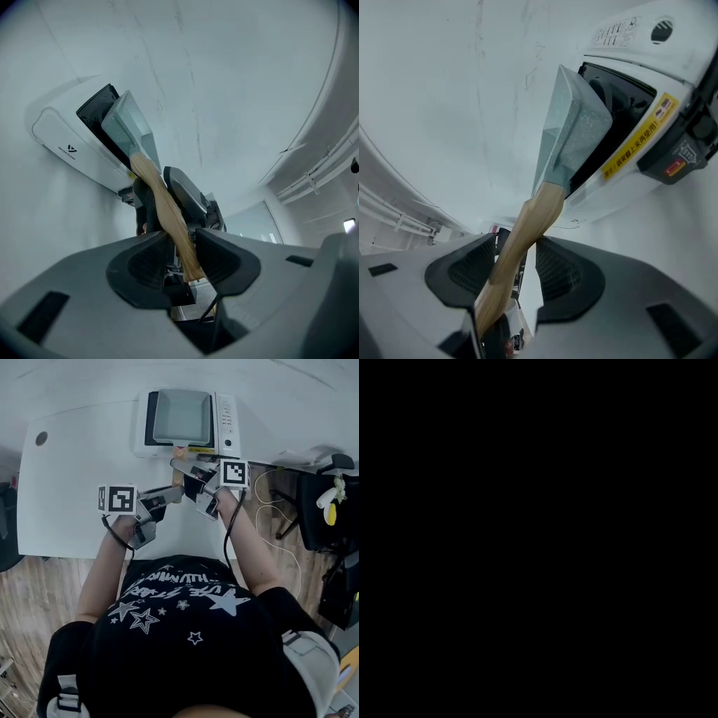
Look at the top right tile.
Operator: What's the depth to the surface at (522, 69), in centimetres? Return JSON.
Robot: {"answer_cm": 21.4}
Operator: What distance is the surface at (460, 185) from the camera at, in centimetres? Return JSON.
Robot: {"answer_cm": 73.8}
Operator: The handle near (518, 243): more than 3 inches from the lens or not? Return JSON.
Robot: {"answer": true}
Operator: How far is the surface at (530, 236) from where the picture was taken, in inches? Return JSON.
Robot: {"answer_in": 3.8}
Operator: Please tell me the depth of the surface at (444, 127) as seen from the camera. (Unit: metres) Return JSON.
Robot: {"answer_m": 0.347}
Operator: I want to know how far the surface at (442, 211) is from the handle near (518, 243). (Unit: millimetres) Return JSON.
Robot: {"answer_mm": 2535}
